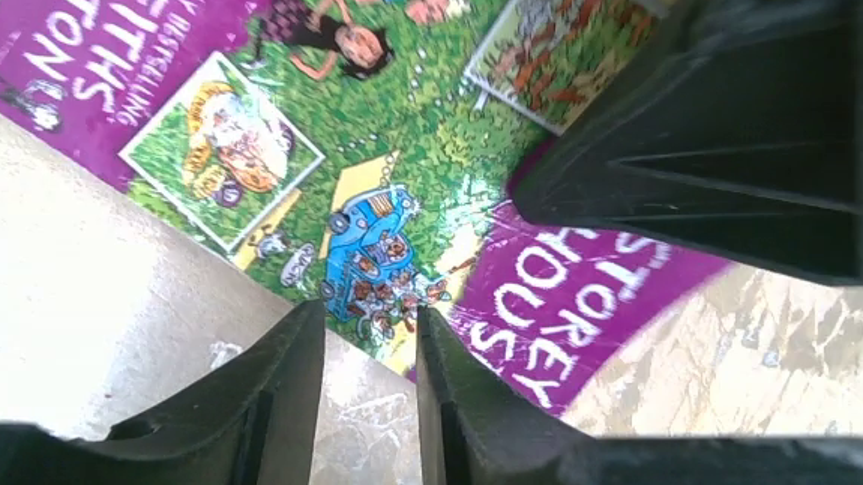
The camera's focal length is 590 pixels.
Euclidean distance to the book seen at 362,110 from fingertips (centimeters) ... 5
